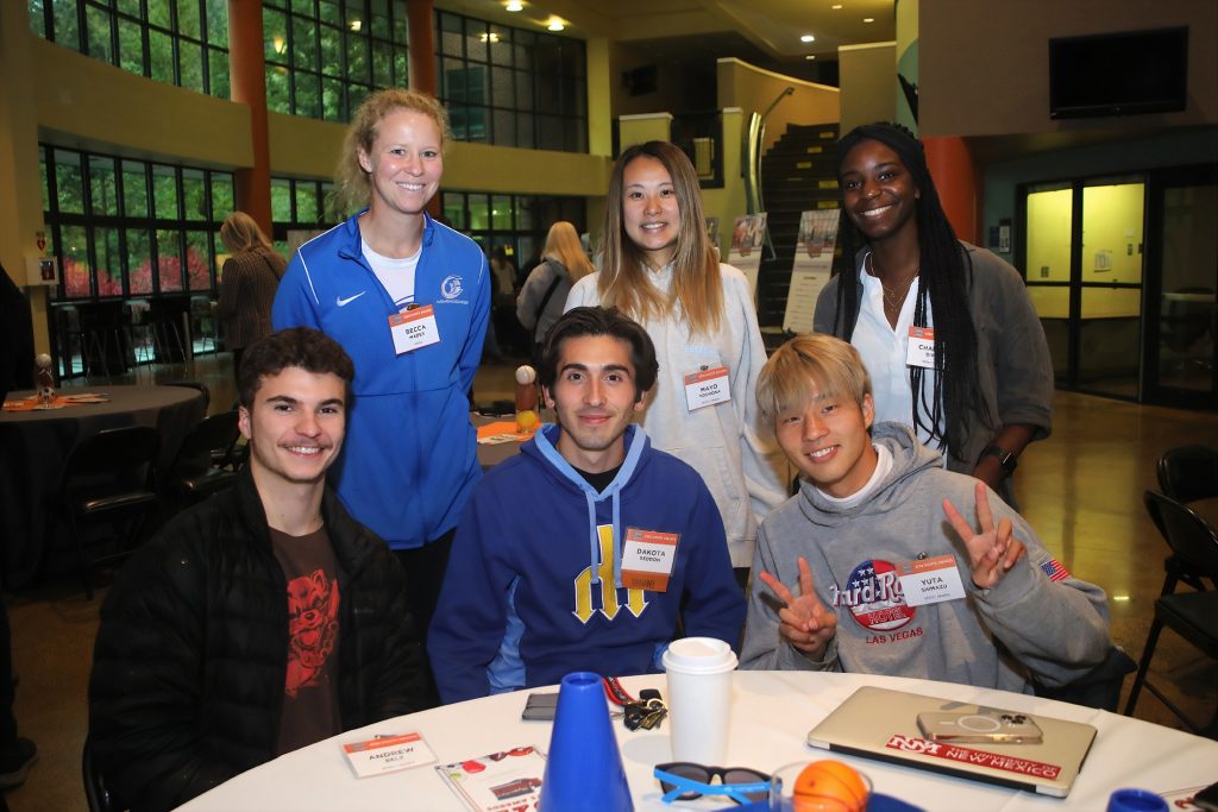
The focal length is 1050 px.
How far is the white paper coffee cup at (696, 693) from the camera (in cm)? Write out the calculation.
Opposite edges: (703, 637), (687, 762)
Real span ~ 16.2 cm
Apparent span = sqrt((703 - 687)**2 + (762 - 637)**2) = 126 px
Distance = focal length * real span / apparent span = 1050 * 16.2 / 126 = 135.0 cm
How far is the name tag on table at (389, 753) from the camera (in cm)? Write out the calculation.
Opposite edges: (347, 762), (428, 744)
Real span ~ 11.4 cm
Apparent span = sqrt((428 - 347)**2 + (762 - 744)**2) = 83 px
Distance = focal length * real span / apparent span = 1050 * 11.4 / 83 = 144.2 cm
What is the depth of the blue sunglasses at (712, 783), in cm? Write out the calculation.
Opposite edges: (653, 776), (771, 779)
Real span ~ 13.8 cm
Apparent span = sqrt((771 - 653)**2 + (779 - 776)**2) = 118 px
Distance = focal length * real span / apparent span = 1050 * 13.8 / 118 = 122.8 cm
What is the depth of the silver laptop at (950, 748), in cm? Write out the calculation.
Opposite edges: (830, 712), (1085, 763)
Real span ~ 34.4 cm
Apparent span = sqrt((1085 - 830)**2 + (763 - 712)**2) = 260 px
Distance = focal length * real span / apparent span = 1050 * 34.4 / 260 = 138.9 cm
